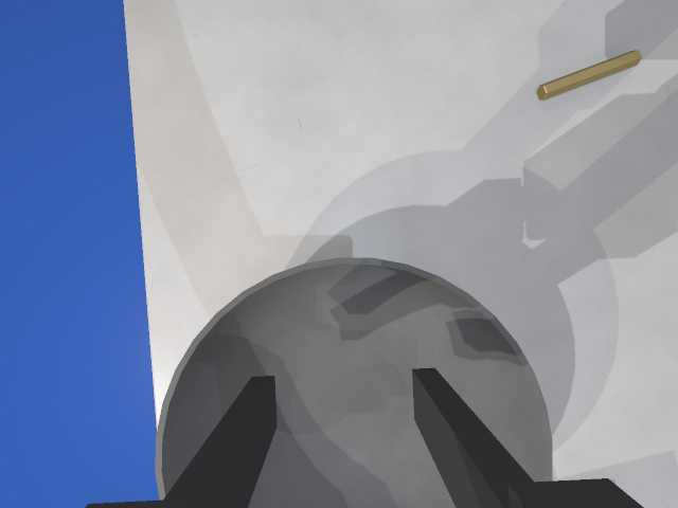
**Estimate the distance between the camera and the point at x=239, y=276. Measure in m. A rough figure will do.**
0.21

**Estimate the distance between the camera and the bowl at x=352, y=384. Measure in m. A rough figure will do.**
0.21

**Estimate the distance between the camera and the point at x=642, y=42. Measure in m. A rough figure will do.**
0.22

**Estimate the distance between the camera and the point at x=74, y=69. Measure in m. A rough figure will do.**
1.03

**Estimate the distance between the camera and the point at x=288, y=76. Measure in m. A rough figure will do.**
0.22

